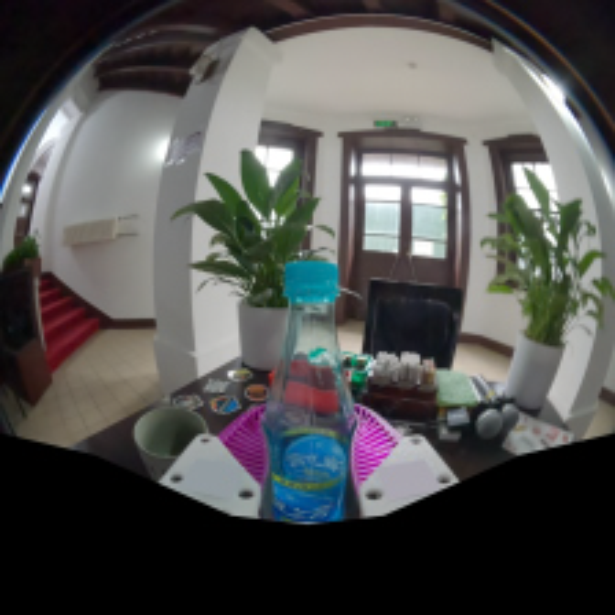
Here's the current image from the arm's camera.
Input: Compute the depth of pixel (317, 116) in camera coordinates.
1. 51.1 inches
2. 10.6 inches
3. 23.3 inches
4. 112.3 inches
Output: 4. 112.3 inches
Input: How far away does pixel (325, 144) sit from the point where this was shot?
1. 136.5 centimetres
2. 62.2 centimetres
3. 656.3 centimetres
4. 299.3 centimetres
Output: 4. 299.3 centimetres
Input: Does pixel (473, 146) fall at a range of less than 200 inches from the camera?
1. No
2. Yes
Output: 2. Yes
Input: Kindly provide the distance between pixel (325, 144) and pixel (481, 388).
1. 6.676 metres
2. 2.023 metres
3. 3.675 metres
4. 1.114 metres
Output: 3. 3.675 metres
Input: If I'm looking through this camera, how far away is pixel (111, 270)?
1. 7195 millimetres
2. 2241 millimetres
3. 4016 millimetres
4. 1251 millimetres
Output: 2. 2241 millimetres
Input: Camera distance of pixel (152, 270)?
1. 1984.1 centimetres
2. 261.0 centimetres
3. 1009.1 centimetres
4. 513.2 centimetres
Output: 2. 261.0 centimetres
